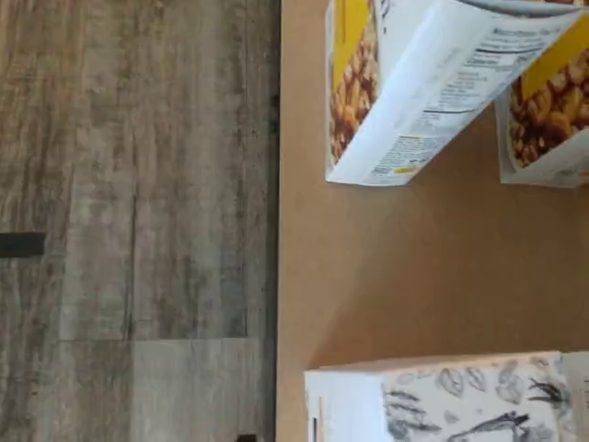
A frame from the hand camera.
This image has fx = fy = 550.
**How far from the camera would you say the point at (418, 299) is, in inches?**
15 inches.

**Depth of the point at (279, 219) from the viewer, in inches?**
Somewhere near 15 inches.

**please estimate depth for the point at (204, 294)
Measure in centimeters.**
Approximately 43 centimeters.

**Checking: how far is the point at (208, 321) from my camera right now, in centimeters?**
Somewhere near 42 centimeters.

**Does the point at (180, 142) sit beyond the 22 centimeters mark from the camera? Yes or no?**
Yes.

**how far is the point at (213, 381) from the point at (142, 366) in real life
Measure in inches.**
Somewhere around 2 inches.

